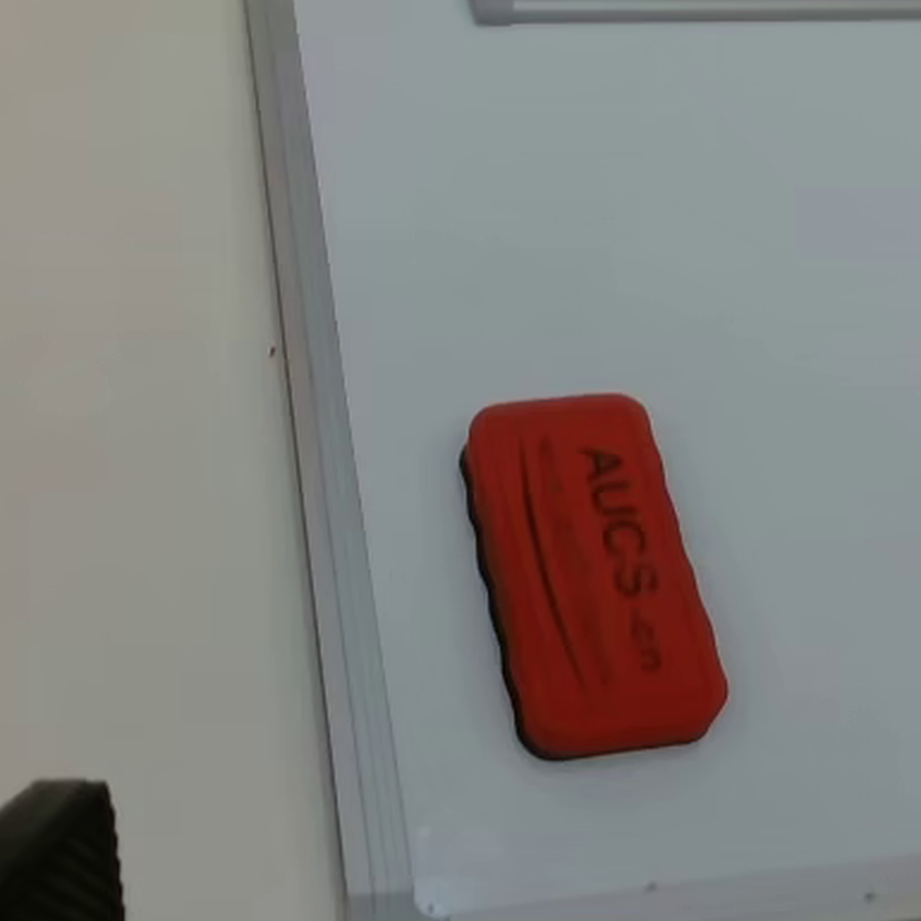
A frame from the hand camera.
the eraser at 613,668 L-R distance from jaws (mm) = right 28
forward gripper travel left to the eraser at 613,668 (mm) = 234
